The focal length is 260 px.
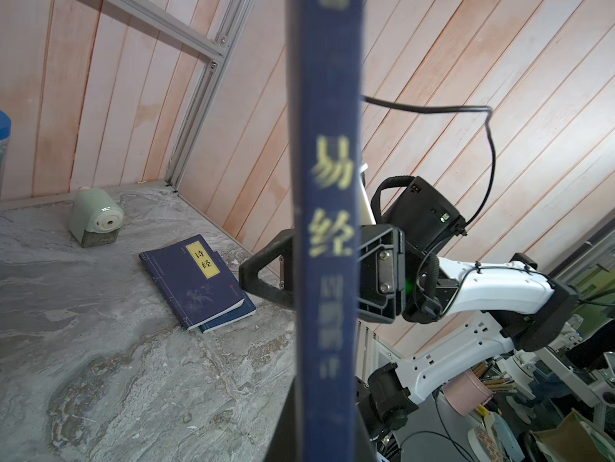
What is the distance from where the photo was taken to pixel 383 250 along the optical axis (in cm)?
18.9

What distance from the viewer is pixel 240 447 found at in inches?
15.04

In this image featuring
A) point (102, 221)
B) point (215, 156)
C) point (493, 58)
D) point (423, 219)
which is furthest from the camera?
point (215, 156)

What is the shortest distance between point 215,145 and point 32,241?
0.454 metres

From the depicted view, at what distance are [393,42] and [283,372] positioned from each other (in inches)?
28.95

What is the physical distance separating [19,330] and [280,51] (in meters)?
0.710

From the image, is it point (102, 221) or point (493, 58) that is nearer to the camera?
point (102, 221)

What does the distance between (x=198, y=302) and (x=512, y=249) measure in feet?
2.505

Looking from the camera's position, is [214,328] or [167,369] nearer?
[167,369]

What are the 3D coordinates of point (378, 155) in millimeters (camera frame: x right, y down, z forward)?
(188, -185, 679)

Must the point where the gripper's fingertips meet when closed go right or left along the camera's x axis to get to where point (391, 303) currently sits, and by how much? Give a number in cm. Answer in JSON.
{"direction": "right", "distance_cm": 5.7}

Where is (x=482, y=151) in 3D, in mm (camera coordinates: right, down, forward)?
(429, -181, 617)

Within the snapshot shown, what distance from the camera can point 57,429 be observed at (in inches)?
11.88

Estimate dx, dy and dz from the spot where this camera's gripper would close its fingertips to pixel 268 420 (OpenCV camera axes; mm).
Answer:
(-69, 247, 340)

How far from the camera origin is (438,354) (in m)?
0.456

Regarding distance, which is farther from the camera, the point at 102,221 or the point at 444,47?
the point at 444,47

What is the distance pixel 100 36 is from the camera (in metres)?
0.476

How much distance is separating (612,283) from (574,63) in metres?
0.464

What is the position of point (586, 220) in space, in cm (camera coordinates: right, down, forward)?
(67.3, -2.5, 59.1)

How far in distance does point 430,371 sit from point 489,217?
16.33 inches

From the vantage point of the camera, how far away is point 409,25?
0.593 meters

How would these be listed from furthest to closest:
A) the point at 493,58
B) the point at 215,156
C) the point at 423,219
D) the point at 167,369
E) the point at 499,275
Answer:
1. the point at 215,156
2. the point at 493,58
3. the point at 167,369
4. the point at 499,275
5. the point at 423,219

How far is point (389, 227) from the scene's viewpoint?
193 millimetres

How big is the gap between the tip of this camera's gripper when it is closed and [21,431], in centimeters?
39.6

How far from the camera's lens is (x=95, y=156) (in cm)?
59.0

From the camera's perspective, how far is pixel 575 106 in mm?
548

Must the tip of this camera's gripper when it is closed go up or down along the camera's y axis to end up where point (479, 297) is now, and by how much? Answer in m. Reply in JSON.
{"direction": "down", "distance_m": 0.029}
